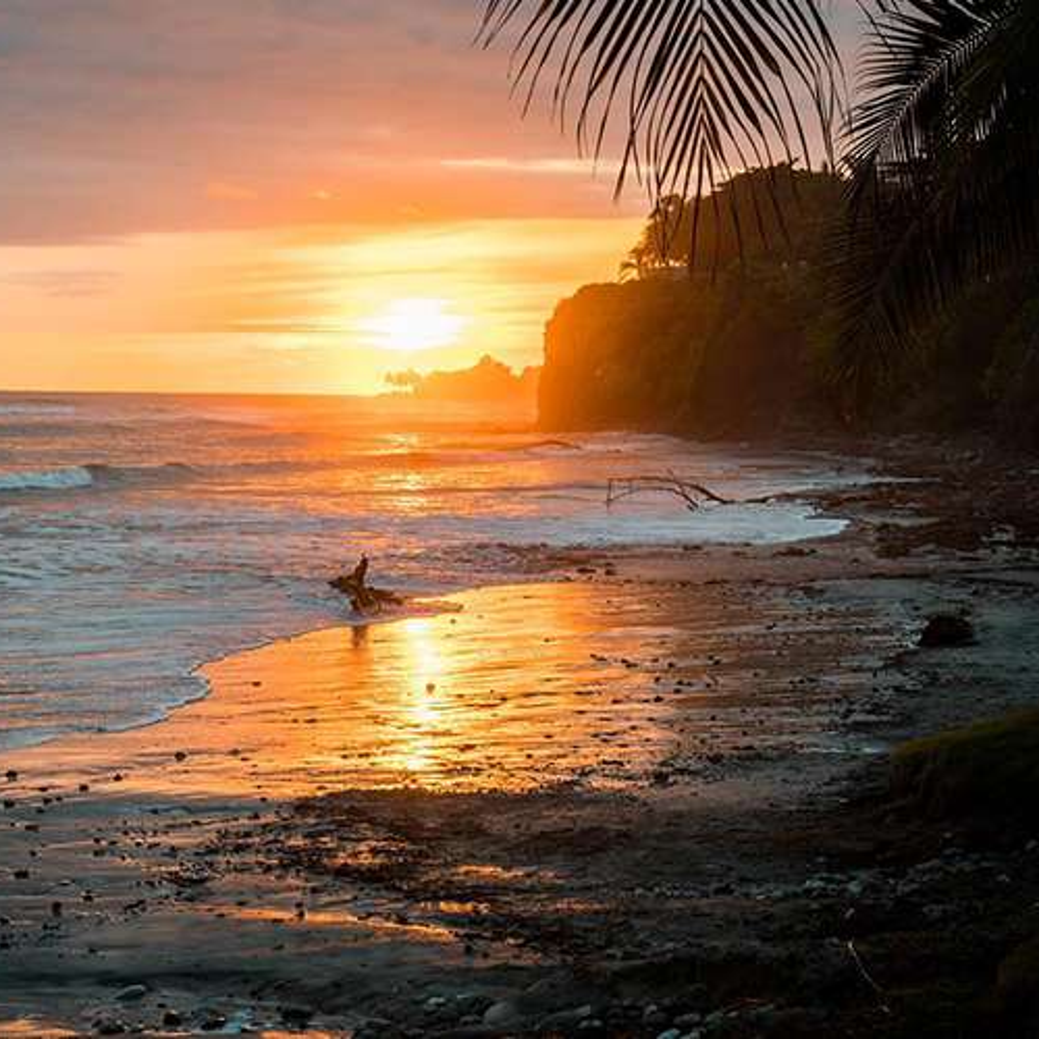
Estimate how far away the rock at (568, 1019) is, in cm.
473.4
